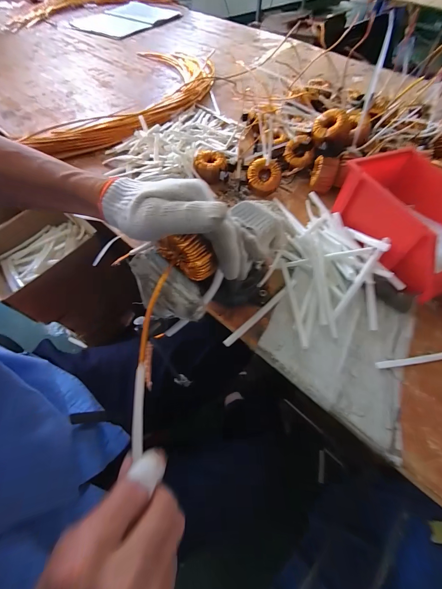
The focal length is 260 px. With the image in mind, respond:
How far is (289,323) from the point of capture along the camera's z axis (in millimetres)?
402

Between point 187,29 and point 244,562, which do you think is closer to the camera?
point 244,562

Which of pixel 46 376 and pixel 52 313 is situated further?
pixel 52 313

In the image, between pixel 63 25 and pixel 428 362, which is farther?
pixel 63 25

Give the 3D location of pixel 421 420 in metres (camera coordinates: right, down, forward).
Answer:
(0.263, 0.165, 0.338)

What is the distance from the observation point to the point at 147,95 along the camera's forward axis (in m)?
0.841

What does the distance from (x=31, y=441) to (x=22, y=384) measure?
6.4 cm

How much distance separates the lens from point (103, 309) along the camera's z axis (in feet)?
3.102

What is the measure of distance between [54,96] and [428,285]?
1.135 meters

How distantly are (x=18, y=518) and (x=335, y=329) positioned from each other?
44.0 centimetres

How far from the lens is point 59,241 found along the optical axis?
0.961 m

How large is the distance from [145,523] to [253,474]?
1099 millimetres

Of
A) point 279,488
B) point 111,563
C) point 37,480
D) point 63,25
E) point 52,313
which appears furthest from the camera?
point 63,25

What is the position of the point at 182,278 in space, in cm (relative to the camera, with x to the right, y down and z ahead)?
(-4.3, -1.8, 29.3)

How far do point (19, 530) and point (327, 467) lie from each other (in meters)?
1.063

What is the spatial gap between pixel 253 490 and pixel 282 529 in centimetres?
16.3

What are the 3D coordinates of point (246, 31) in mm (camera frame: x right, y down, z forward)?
(129, -1294, 1265)

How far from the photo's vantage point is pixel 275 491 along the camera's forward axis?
39.67 inches

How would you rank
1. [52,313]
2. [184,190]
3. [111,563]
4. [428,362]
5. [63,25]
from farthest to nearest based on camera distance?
1. [63,25]
2. [52,313]
3. [428,362]
4. [184,190]
5. [111,563]

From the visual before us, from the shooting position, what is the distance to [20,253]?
0.967 metres

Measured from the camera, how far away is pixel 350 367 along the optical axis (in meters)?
0.371

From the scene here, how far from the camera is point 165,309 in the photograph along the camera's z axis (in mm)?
294

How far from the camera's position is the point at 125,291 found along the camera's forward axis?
91.9 centimetres
